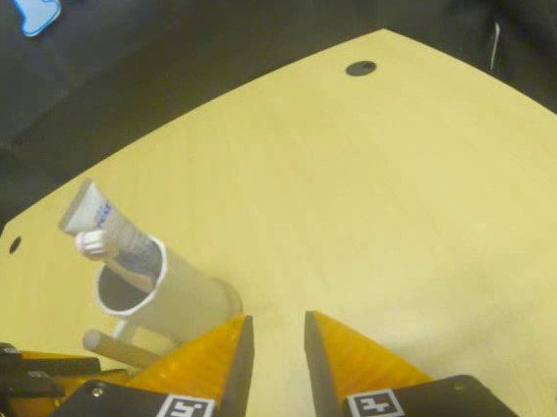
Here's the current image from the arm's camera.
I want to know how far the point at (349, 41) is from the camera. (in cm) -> I'd say 60.4 centimeters.
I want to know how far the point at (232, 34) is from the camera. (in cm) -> I'd say 54.1 centimeters.
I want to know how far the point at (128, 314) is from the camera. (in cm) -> I'd say 19.9 centimeters.
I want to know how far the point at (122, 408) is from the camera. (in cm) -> I'd say 6.4 centimeters.
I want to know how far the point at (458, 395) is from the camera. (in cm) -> I'd say 6.7 centimeters.
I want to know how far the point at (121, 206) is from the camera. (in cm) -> I'd say 50.7 centimeters.
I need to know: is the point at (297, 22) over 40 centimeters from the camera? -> yes
